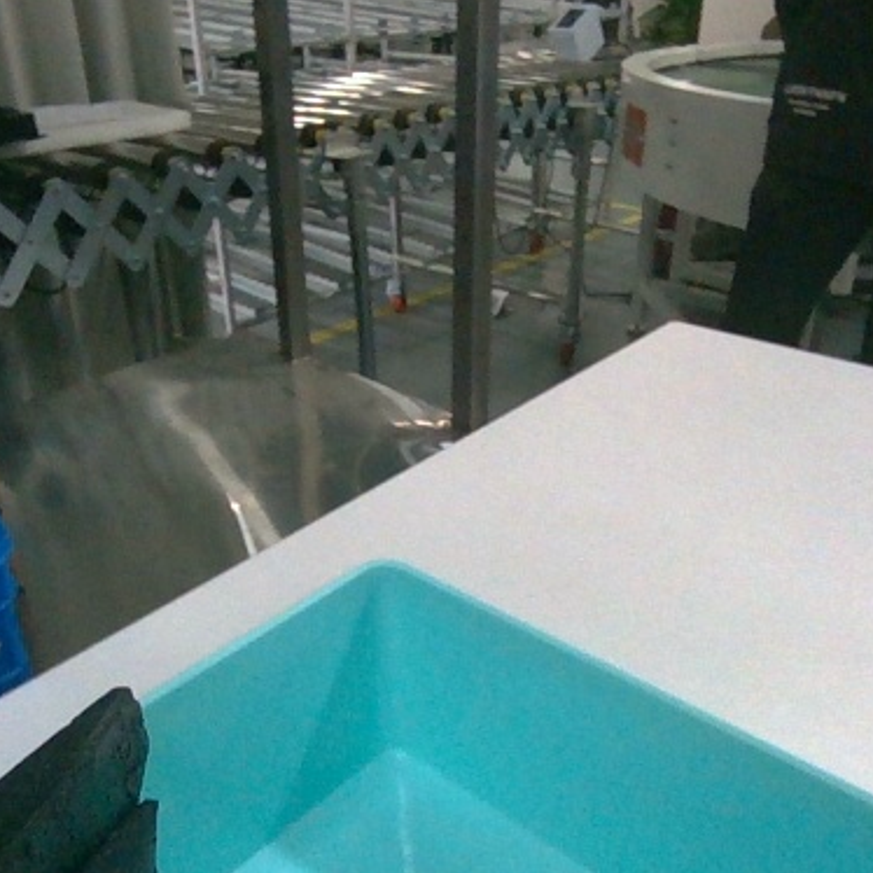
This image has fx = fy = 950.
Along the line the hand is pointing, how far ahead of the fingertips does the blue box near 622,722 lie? 177 millimeters
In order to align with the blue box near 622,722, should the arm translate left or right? Right
